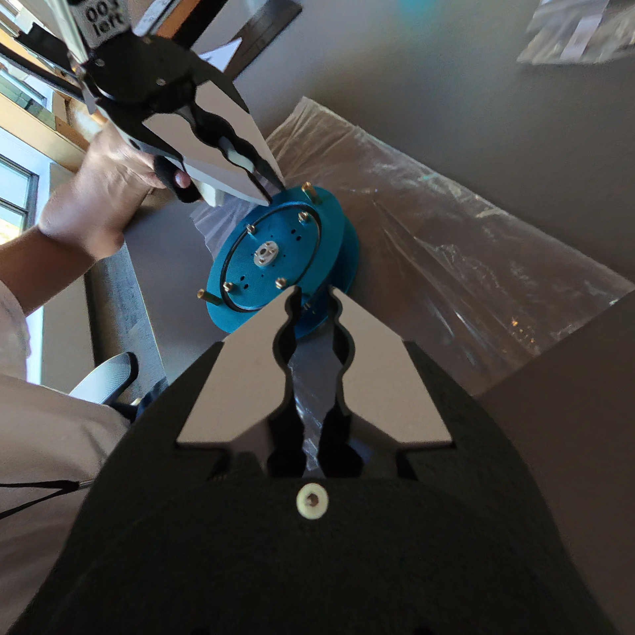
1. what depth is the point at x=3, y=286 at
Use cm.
34.7
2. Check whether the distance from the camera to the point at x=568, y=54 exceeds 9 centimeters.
Yep
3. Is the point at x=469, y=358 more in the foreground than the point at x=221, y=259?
Yep
